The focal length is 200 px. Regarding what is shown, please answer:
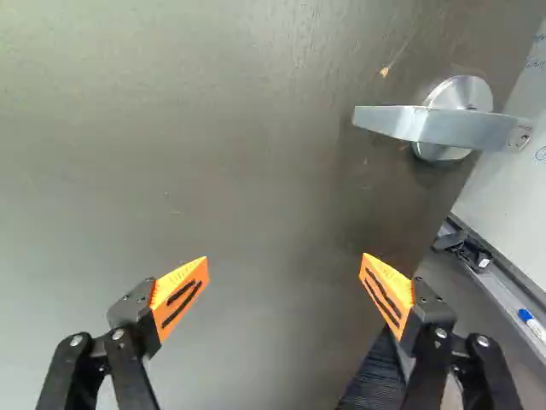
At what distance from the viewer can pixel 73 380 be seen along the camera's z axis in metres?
0.081

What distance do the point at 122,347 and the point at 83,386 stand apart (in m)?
0.020

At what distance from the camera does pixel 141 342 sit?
106 millimetres

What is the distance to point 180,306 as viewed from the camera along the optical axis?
5.64 inches

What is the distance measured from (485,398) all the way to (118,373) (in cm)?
15.5

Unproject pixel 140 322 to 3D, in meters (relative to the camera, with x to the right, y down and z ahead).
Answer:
(-0.073, 0.057, 0.105)

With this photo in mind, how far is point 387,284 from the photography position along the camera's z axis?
138mm

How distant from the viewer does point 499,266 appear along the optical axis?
21.59 inches

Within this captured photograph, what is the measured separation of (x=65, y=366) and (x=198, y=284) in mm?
92

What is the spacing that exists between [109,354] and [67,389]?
0.062 feet

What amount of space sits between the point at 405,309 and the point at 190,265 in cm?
15.2

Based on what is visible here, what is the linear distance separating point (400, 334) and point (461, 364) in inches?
1.17

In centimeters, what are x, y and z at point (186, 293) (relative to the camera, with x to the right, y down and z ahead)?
(-7.0, 6.0, 15.2)

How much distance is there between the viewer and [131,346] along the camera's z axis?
0.314ft

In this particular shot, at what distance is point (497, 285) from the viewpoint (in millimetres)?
515

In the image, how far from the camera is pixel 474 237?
24.98 inches

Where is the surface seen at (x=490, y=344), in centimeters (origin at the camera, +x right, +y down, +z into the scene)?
(10.3, 6.4, 9.5)

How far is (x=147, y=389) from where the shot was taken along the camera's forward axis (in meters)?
0.079
